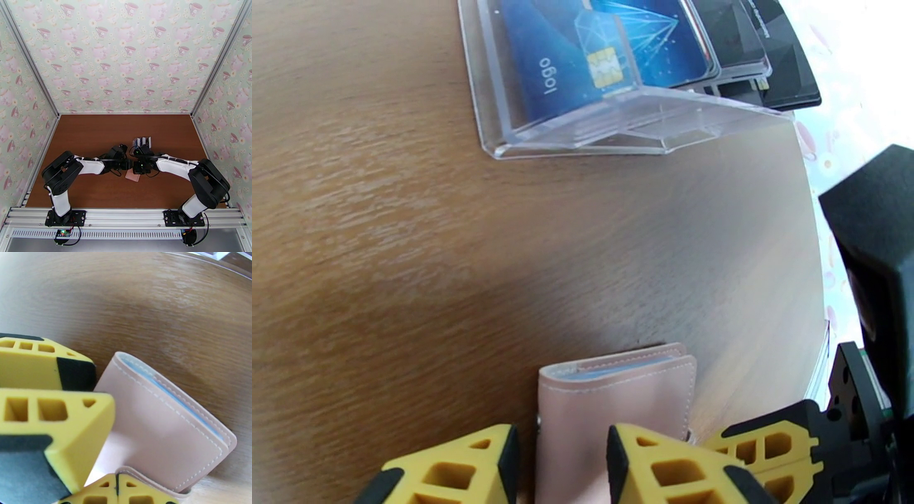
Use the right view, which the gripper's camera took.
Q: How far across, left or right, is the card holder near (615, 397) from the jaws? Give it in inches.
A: right by 0.4 in
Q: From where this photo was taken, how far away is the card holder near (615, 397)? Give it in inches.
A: about 3.6 in
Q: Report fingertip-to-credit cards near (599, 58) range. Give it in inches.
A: about 3.9 in
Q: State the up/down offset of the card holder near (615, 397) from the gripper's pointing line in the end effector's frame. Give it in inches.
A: up by 0.3 in
